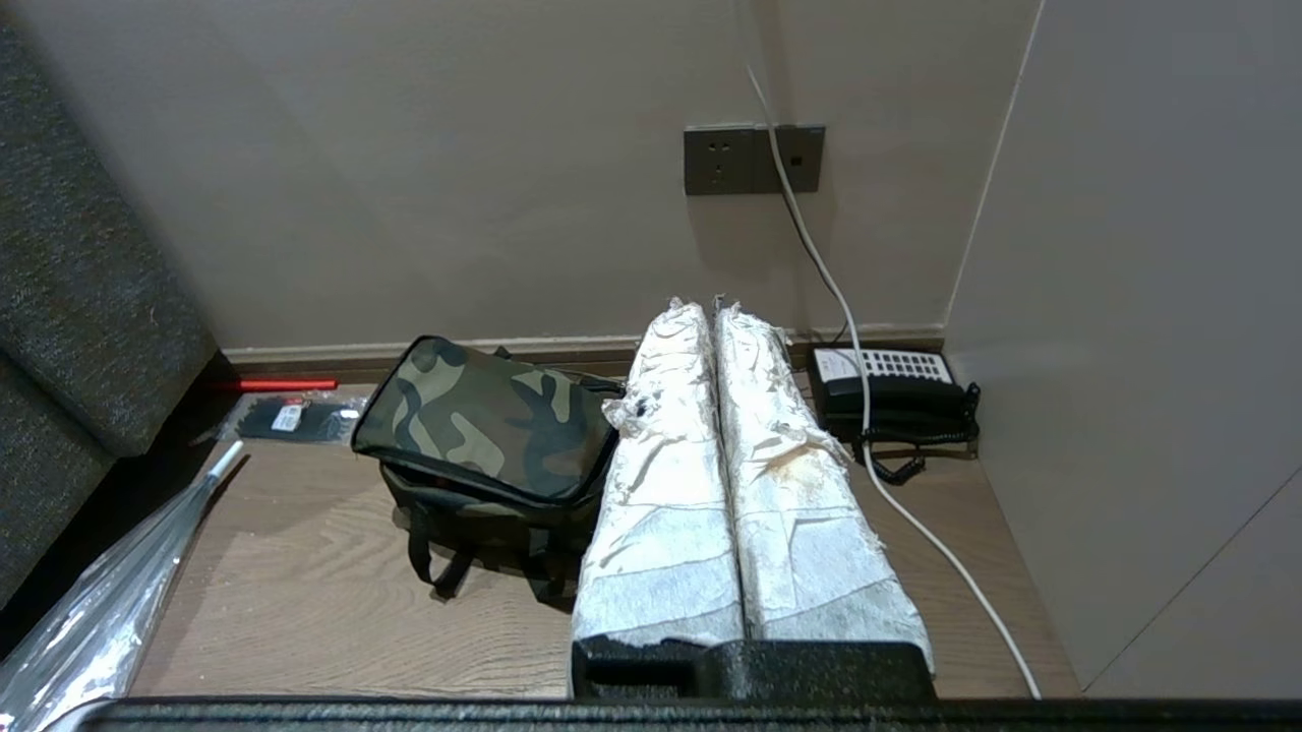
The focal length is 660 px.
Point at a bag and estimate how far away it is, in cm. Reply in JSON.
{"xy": [489, 428], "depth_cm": 79.2}
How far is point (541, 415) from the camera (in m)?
0.80
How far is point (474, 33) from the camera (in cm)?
74.9
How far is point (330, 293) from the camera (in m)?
1.01
